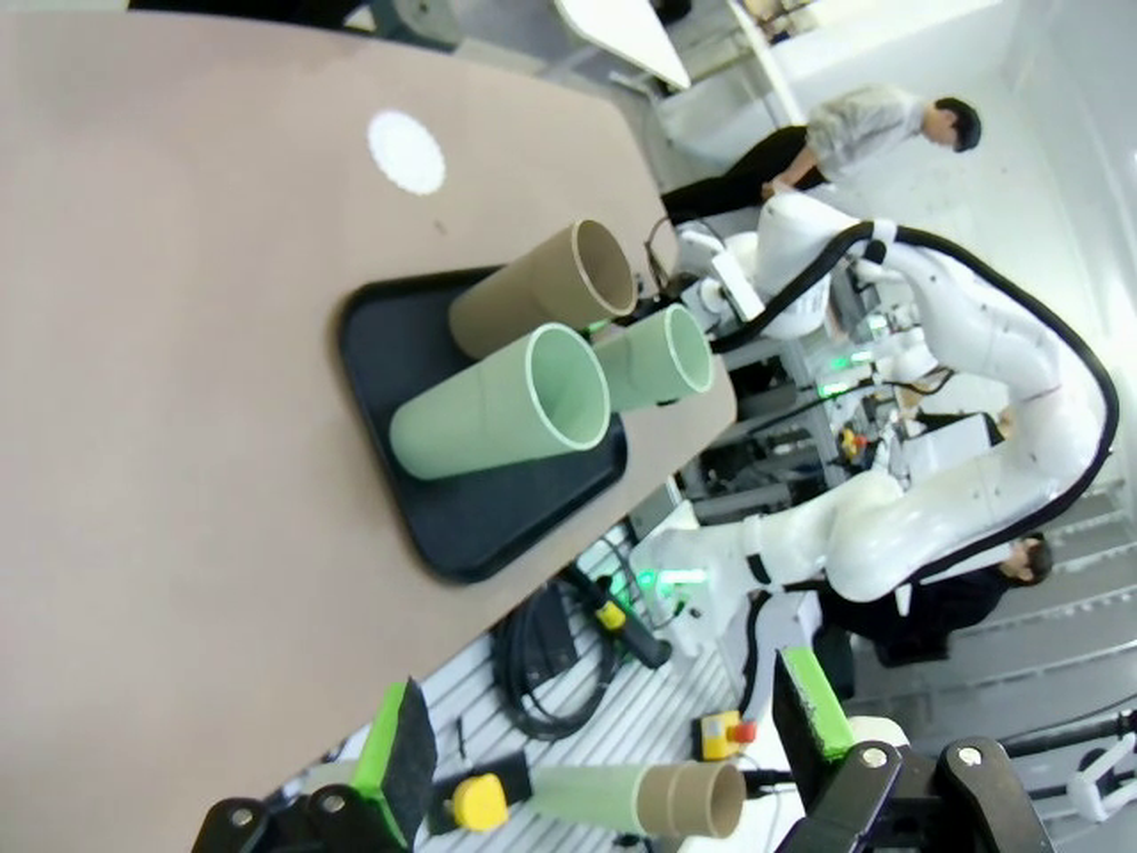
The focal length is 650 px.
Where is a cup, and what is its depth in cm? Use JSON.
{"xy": [574, 283], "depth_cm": 49.8}
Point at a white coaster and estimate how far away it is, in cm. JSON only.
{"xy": [404, 150], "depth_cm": 58.9}
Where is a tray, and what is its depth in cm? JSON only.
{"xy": [471, 523], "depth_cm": 54.9}
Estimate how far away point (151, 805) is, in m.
0.279
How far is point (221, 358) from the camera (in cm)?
39.8
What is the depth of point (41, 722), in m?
0.244
